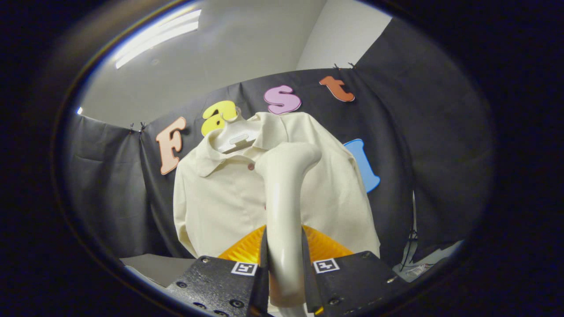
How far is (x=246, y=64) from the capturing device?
1557 mm

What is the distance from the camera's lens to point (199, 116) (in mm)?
684

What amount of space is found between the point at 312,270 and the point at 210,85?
2383 millimetres

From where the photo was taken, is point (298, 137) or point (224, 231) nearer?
point (224, 231)

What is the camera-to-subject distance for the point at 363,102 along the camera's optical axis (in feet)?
2.428

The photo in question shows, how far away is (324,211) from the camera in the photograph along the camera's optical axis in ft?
0.850

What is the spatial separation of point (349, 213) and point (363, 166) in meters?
0.457

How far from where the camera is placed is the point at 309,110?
716mm

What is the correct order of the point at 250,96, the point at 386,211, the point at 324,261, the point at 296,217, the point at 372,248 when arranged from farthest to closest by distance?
the point at 250,96 → the point at 386,211 → the point at 372,248 → the point at 296,217 → the point at 324,261

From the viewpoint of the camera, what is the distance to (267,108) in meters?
0.707

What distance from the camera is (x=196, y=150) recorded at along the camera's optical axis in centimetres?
30.7

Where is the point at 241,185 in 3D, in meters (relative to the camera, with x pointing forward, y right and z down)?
(0.270, -0.086, 0.046)

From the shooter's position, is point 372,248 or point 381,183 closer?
point 372,248

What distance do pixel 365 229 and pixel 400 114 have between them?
2.768ft

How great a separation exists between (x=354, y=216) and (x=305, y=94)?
0.775 m

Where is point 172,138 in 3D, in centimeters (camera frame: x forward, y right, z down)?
(62.2, -63.4, -17.2)

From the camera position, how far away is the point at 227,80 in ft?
5.532

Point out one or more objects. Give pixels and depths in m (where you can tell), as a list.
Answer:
- long ceiling light (154, 37)
- cream collared button shirt (220, 198): 0.260 m
- black cloth wall (110, 176)
- white hanger (235, 136)
